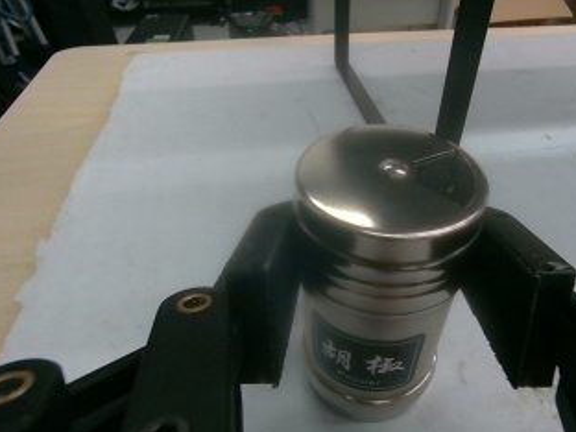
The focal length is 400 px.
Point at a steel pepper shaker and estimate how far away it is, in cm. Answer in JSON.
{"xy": [392, 196], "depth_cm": 7.2}
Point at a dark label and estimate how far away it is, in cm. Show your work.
Location: (370, 364)
Edges: (314, 347), (413, 366)
Span in pixels = √((413 − 314)² + (366 − 347)²) = 101 px
Physical span ≈ 2.3 cm
Distance from the camera = focal length × physical span ÷ span in pixels = 400 × 2.3 ÷ 101 = 9.1 cm
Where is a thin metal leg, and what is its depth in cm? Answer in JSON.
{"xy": [455, 122], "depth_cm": 15.8}
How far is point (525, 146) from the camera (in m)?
0.25
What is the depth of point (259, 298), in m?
0.07
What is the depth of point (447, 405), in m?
0.13
